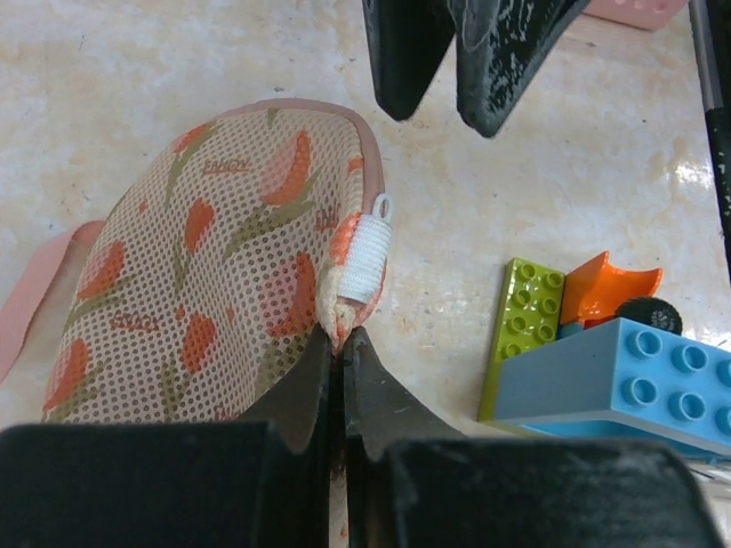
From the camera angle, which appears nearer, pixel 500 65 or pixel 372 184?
pixel 500 65

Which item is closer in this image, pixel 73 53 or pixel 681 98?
pixel 73 53

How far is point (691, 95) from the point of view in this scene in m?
0.373

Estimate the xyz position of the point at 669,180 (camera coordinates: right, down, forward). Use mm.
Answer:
(206, -63, 343)

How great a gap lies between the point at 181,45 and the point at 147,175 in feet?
0.483

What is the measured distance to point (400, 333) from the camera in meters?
0.275

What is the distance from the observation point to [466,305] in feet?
0.944

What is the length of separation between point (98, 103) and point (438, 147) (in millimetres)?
212

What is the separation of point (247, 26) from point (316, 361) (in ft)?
0.968

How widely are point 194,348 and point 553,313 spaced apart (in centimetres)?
19.5

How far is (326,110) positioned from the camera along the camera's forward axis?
0.171m

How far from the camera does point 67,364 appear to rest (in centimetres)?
18.7

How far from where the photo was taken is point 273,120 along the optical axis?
18.6 centimetres

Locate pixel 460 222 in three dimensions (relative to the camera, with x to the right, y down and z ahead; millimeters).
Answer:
(58, -32, 305)

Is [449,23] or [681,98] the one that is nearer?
[449,23]

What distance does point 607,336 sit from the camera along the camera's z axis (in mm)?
172

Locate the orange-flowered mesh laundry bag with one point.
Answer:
(216,274)

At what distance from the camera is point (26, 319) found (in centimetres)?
24.4
